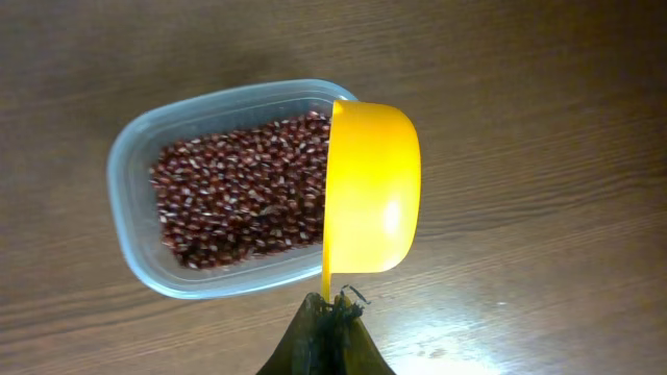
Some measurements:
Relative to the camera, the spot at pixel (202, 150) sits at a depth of twenty-three centimetres.
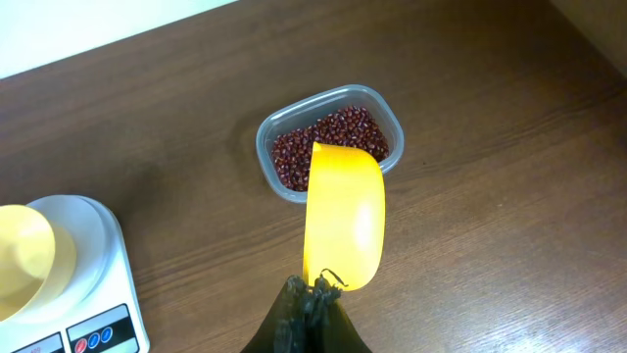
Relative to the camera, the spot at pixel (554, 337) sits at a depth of thirty-four centimetres.
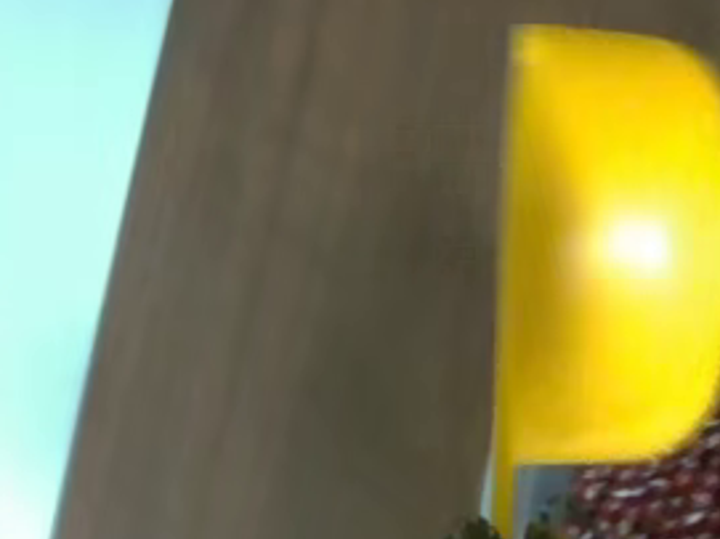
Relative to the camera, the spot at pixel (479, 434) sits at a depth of thirty-three centimetres.
